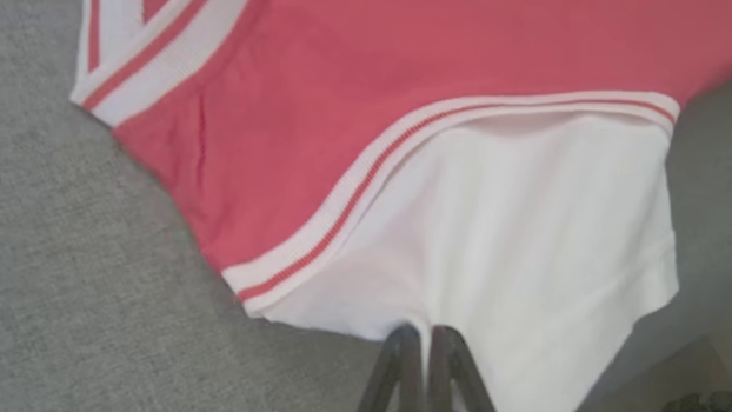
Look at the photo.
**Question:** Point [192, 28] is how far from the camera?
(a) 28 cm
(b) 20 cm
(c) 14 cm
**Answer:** b

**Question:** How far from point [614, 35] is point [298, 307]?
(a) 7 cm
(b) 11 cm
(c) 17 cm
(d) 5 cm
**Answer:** c

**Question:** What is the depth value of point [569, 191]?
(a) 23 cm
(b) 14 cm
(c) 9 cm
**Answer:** b

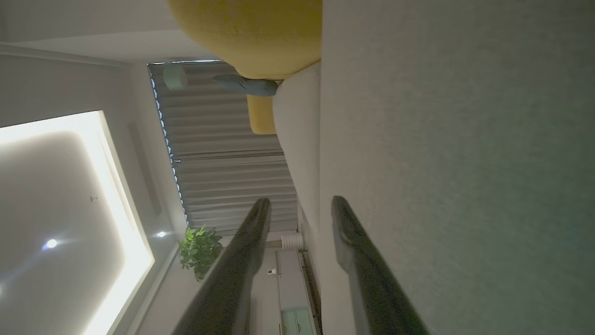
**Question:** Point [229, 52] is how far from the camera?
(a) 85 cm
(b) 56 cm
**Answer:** b

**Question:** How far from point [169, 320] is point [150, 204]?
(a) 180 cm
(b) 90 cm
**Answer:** a

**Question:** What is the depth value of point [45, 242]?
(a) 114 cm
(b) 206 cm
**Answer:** b

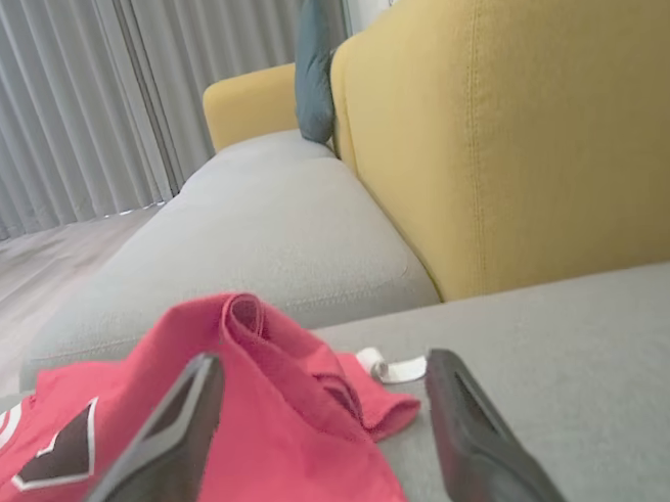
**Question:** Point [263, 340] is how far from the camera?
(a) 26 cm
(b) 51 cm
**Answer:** a

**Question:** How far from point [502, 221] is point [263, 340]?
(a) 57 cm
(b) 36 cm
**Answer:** b

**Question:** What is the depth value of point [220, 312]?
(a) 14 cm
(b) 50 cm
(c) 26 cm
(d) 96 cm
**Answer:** c

